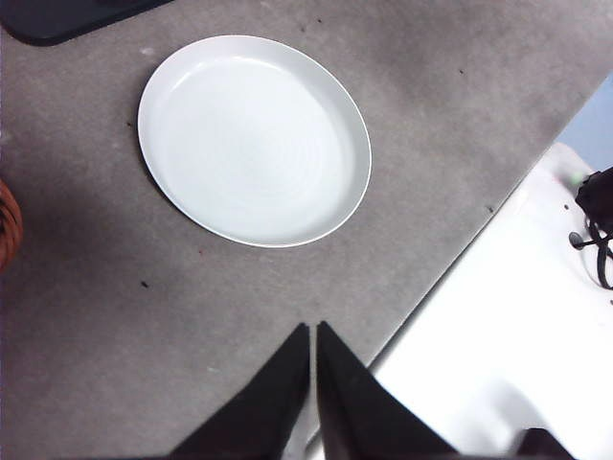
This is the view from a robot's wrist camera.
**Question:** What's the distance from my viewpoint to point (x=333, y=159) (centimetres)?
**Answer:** 38.0 cm.

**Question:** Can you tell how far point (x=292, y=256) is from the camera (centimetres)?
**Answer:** 34.1 cm.

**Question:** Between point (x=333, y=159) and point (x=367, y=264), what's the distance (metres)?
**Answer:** 0.096 m.

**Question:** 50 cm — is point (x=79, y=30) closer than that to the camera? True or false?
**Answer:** True.

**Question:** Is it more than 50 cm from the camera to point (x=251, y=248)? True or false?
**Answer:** False.

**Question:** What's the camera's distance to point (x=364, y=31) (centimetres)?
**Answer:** 45.0 cm.

